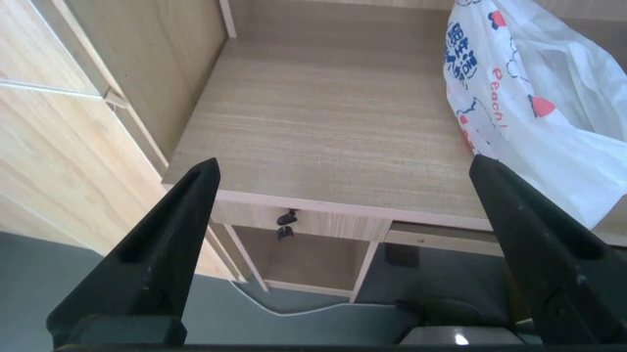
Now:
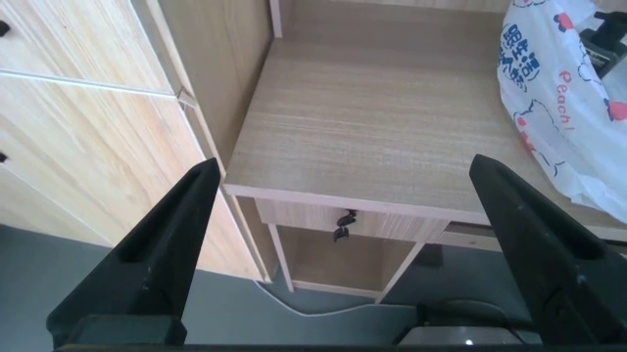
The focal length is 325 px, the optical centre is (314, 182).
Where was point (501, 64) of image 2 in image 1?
[446, 62]
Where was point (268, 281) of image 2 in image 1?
[243, 280]
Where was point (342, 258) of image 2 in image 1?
[315, 258]
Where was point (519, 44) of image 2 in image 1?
[461, 42]
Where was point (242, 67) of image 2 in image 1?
[189, 67]
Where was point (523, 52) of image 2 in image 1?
[464, 50]
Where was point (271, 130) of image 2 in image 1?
[215, 130]
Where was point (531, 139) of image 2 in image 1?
[471, 137]
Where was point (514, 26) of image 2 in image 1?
[457, 25]
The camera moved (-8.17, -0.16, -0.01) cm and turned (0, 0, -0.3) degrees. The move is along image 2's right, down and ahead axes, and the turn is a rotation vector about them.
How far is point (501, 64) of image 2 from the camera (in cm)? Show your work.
In image 1: (446, 62)
Lens distortion: small
Corrected for the turn = (446, 62) rotated by (0, 0, 0.3) degrees = (447, 63)
Parallax in x = 447 − 501 = -54 px
Pixels from centre = 447 − 314 = 133 px
Depth = (focal length × move right − pixels from centre × move ahead) ÷ parallax = (325 × (-8.17) − 133 × (-0.01)) ÷ (-54) = (-2655.25 − (-1.33)) ÷ (-54) = -2653.92 ÷ (-54) = 49.1 cm
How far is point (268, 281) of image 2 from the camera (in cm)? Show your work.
In image 1: (243, 280)
Lens distortion: small
Corrected for the turn = (243, 280) rotated by (0, 0, 0.3) degrees = (242, 280)
Parallax in x = 242 − 268 = -26 px
Pixels from centre = 242 − 314 = -72 px
Depth = (focal length × move right − pixels from centre × move ahead) ÷ parallax = (325 × (-8.17) − (-72) × (-0.01)) ÷ (-26) = (-2655.25 − 0.72) ÷ (-26) = -2655.97 ÷ (-26) = 102.2 cm
